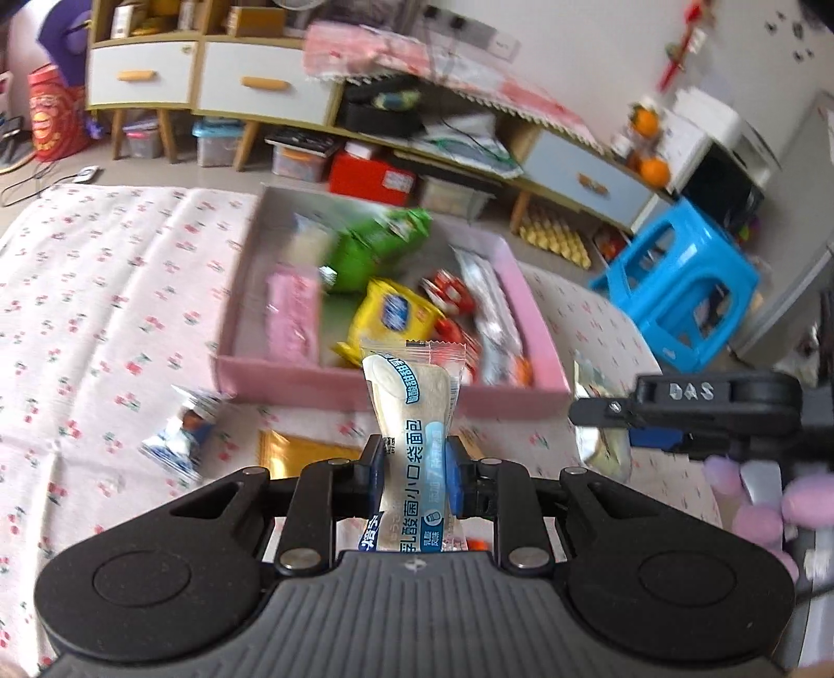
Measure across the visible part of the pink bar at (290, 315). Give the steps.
Actual span ~ 3.5 cm
Edges: (266, 315), (319, 316)
Apparent span = sqrt((319 - 266)**2 + (316 - 315)**2) = 53 px
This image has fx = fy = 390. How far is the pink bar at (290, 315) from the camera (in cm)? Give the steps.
Depth = focal length * actual span / apparent span = 390 * 3.5 / 53 = 25.8 cm
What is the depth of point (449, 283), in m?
0.31
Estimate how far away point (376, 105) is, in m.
0.80
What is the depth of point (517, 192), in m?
1.19
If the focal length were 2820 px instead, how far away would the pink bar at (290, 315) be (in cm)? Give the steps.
Depth = focal length * actual span / apparent span = 2820 * 3.5 / 53 = 186.2 cm
